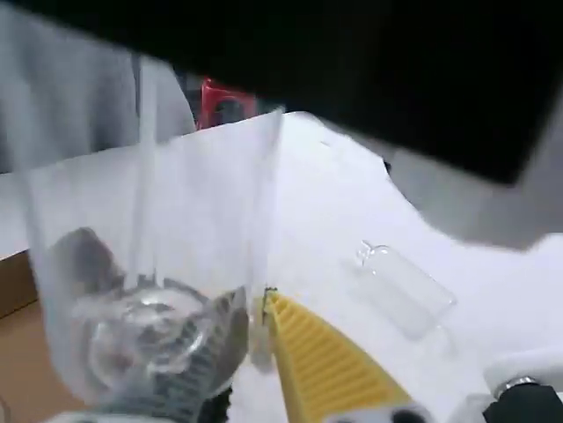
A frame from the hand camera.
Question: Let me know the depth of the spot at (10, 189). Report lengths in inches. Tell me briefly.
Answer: About 17.6 inches from the camera.

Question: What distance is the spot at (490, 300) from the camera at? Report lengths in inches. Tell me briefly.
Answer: It's 15.1 inches away.

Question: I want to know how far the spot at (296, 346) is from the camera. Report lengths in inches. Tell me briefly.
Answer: I'd say 3.9 inches.

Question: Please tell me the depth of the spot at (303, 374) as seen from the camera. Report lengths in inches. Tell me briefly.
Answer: I'd say 3.6 inches.

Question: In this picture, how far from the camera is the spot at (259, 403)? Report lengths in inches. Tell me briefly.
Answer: I'd estimate 11.0 inches.

